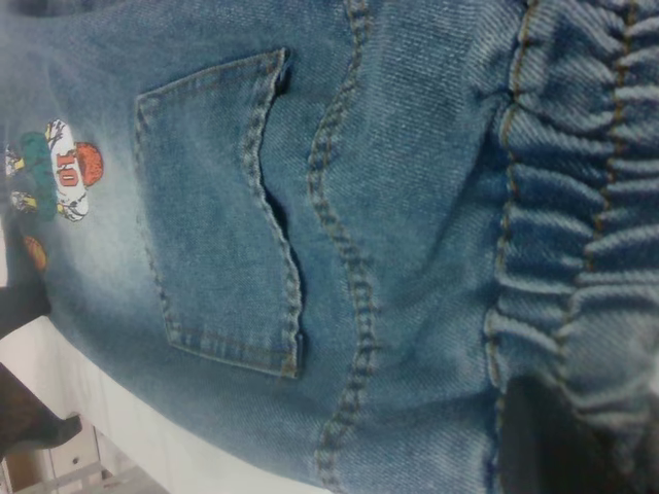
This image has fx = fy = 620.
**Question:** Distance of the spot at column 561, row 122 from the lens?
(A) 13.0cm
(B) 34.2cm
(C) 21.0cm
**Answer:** (A)

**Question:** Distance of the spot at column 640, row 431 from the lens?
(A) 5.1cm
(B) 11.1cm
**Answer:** (B)

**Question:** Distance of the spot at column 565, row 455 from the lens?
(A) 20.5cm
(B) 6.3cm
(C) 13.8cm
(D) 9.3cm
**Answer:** (D)

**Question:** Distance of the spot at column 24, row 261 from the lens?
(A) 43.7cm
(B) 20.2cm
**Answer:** (A)

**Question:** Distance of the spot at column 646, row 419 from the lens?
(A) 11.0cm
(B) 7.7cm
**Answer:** (A)

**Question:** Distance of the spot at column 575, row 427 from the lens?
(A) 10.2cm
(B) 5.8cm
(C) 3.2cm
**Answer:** (A)

